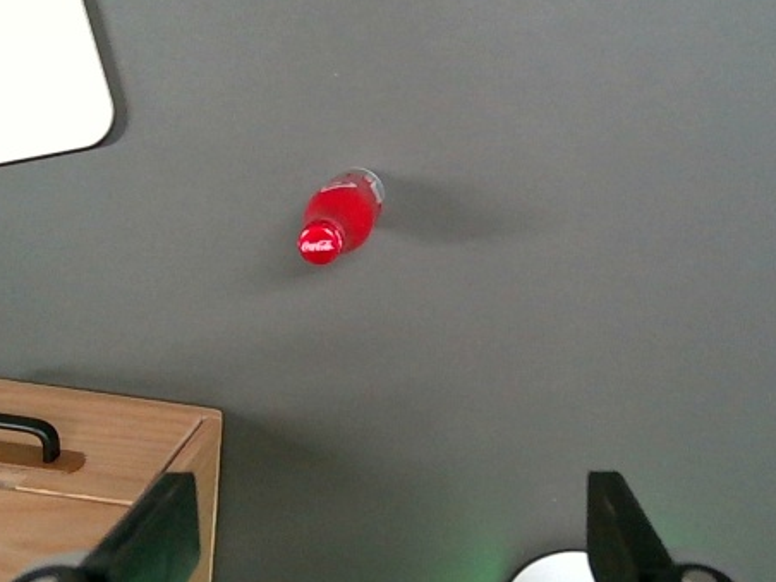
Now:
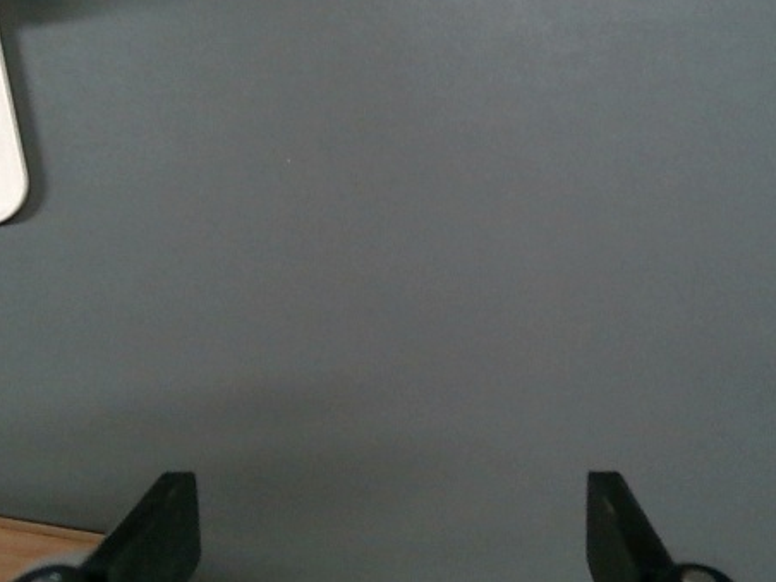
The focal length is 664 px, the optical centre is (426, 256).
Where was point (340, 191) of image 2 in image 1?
[383, 99]
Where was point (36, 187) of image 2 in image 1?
[121, 113]
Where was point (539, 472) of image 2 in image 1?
[570, 339]
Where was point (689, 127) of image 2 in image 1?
[697, 20]
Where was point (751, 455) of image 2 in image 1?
[759, 317]
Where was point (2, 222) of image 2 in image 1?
[95, 145]
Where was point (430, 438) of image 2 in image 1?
[473, 314]
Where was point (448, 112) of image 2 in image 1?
[476, 21]
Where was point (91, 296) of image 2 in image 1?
[176, 205]
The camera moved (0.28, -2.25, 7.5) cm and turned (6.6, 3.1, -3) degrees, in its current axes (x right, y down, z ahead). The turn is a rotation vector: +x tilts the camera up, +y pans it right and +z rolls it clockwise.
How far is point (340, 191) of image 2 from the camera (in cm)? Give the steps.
Match in image 1: (383, 99)
Lens distortion: small
Without the rotation = (383, 99) rotated by (-6.6, -3.1, 3) degrees = (354, 174)
Parallax in y = 174 - 191 = -17 px
Pixels from centre = 174 - 256 = -82 px
Depth = (focal length * move down - pixels from centre * move ahead) / parallax = (664 * (-2.25) - (-82) * 7.5) / (-17) = (-1494 - (-615)) / (-17) = -879 / (-17) = 51.7 cm
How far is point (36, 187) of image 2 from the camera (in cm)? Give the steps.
Match in image 1: (121, 113)
Lens distortion: small
Without the rotation = (121, 113) rotated by (-6.6, -3.1, 3) degrees = (89, 172)
Parallax in x = 89 - 36 = 53 px
Pixels from centre = 89 - 426 = -337 px
Depth = (focal length * move right - pixels from centre * move ahead) / parallax = (664 * 0.28 - (-337) * 7.5) / 53 = (185.92 - (-2527.5)) / 53 = 2713.42 / 53 = 51.2 cm
